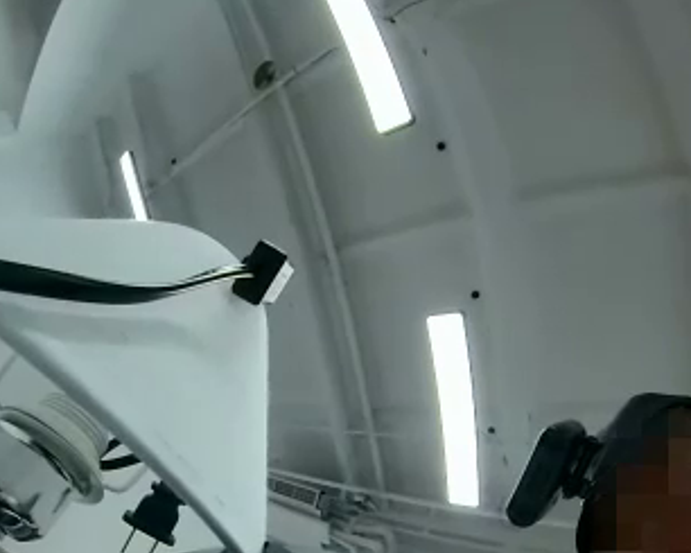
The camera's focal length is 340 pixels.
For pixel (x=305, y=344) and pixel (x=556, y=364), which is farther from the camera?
pixel (x=305, y=344)

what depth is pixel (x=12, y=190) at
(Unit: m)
2.99

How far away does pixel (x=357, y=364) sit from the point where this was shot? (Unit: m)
2.82

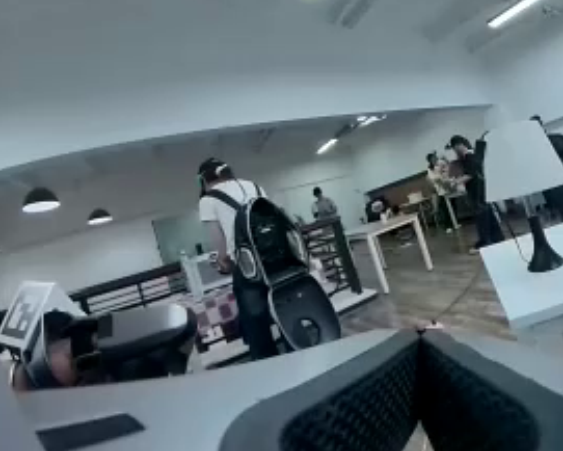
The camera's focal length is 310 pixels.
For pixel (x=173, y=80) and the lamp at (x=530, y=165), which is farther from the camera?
pixel (x=173, y=80)

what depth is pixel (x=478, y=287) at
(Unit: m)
2.52

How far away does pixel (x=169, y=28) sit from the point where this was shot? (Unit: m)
3.31

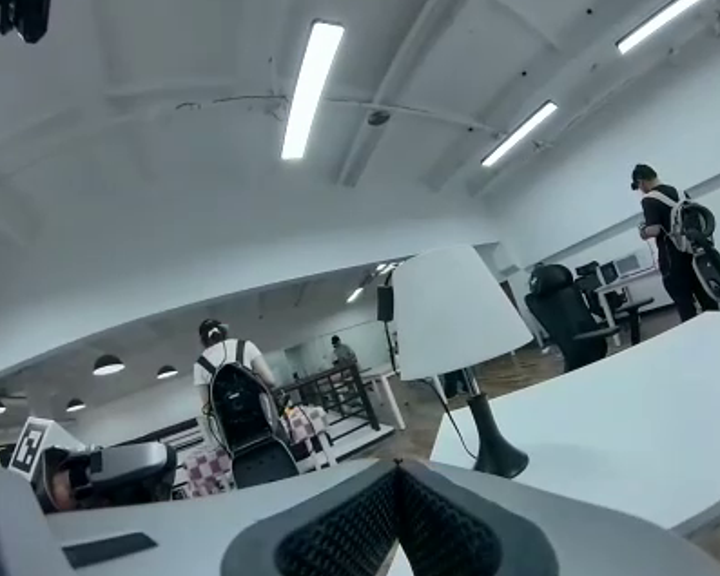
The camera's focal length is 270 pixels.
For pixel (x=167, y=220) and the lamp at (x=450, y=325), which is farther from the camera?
pixel (x=167, y=220)

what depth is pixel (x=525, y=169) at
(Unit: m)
4.13

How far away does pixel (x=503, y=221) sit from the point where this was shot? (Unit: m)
4.77

